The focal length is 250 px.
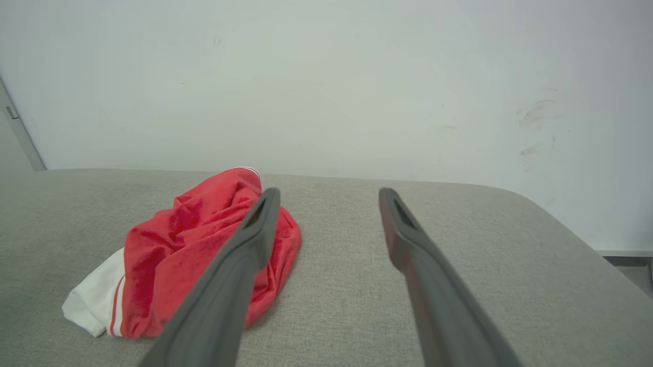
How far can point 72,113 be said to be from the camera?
0.669 metres

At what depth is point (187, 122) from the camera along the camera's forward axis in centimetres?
64.9

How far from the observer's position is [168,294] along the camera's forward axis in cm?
18.5

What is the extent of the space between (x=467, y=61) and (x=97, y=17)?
85.9 centimetres

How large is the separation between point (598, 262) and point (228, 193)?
459 millimetres

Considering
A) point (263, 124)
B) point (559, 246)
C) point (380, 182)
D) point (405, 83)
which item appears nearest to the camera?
point (559, 246)

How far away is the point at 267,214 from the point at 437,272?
0.193 ft

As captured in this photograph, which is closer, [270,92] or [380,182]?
[380,182]

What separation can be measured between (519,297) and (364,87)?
483mm

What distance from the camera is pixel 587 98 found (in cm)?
54.9

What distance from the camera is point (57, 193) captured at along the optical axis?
1.364 feet

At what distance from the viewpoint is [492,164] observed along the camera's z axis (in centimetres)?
62.7

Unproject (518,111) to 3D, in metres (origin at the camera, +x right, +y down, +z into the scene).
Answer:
(0.453, -0.162, 0.573)

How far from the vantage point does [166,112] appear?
25.36 inches

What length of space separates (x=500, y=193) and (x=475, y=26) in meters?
0.354

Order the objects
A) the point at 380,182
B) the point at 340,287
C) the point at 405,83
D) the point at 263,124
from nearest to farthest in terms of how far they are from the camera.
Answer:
the point at 340,287 < the point at 380,182 < the point at 405,83 < the point at 263,124

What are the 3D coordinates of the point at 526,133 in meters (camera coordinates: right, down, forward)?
(0.489, -0.115, 0.591)

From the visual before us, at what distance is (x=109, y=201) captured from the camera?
0.391 meters

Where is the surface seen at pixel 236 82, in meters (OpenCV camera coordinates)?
(-0.213, -0.236, 0.595)

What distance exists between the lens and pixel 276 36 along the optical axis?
0.547 metres

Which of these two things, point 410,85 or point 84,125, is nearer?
point 410,85

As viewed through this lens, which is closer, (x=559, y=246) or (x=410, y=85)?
(x=559, y=246)

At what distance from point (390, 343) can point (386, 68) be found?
1.739 ft
